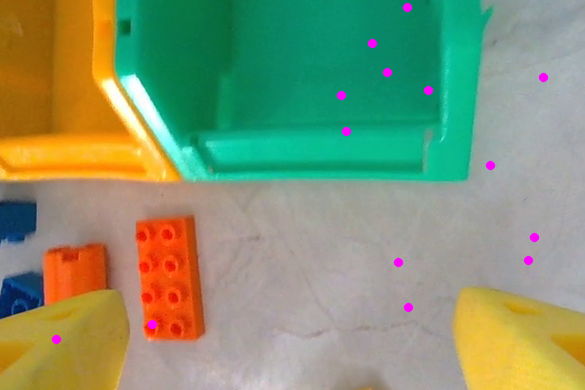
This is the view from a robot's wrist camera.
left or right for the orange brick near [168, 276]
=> left
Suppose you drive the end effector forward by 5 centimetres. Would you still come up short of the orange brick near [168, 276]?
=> Yes
